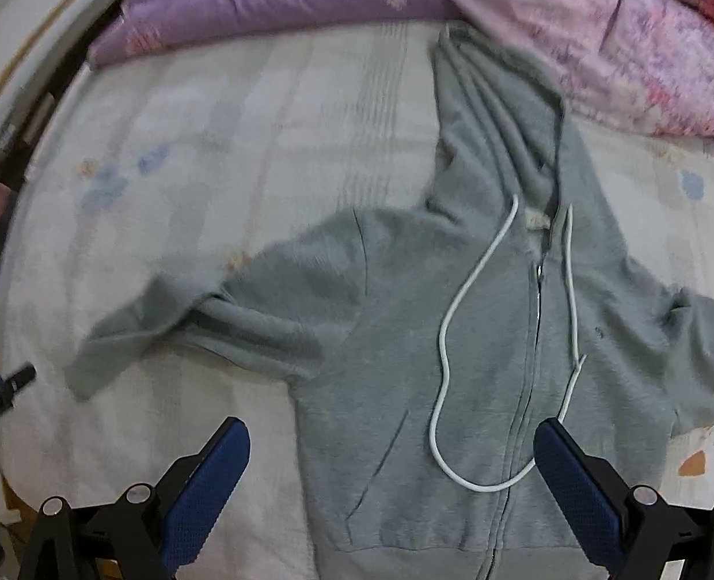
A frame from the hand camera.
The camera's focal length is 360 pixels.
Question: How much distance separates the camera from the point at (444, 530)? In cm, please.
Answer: That's 29.0 cm.

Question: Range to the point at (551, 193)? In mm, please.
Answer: Looks like 357 mm.

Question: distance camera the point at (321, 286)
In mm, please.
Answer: Close to 363 mm.

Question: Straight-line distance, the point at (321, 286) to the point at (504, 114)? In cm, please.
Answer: Around 31.4 cm, point to point.

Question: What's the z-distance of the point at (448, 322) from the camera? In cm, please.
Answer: Estimated at 34.3 cm.

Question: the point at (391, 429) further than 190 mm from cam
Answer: Yep

